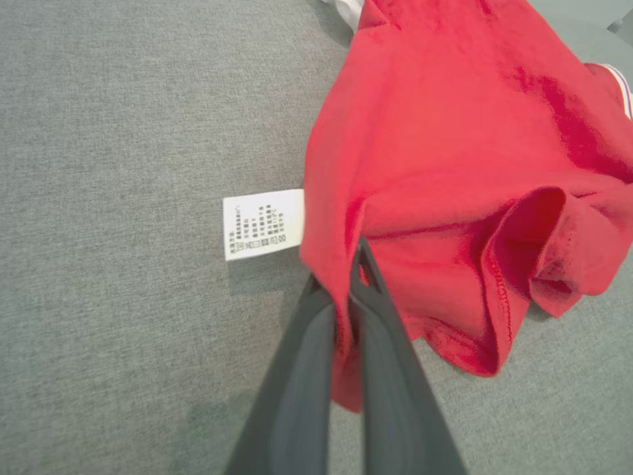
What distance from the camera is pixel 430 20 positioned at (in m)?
0.220

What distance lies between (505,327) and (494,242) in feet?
0.147

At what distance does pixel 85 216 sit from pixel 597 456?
306 mm

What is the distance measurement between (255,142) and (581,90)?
9.78 inches

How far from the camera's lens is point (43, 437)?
123 millimetres

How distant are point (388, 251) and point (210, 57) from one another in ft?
0.574

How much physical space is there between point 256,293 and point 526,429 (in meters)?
0.161

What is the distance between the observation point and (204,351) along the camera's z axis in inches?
5.68

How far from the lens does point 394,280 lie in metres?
0.146

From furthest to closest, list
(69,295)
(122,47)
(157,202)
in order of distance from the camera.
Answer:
(122,47) → (157,202) → (69,295)

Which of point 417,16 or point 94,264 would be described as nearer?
point 94,264

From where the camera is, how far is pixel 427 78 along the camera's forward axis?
0.210m

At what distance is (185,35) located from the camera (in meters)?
0.219

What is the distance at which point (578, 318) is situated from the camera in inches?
7.64

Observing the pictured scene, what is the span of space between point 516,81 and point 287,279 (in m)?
0.230

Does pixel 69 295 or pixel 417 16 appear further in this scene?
pixel 417 16

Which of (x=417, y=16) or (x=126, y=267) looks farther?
(x=417, y=16)

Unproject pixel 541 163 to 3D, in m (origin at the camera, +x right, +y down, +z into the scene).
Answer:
(0.160, -0.052, 0.216)

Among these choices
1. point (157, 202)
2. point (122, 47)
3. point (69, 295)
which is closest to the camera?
point (69, 295)

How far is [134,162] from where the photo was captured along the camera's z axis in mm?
171

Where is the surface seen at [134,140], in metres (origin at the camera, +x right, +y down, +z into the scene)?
(-0.098, -0.053, 0.176)

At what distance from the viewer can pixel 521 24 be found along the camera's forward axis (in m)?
0.229

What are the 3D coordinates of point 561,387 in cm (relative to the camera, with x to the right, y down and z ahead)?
(14.2, 8.7, 17.7)
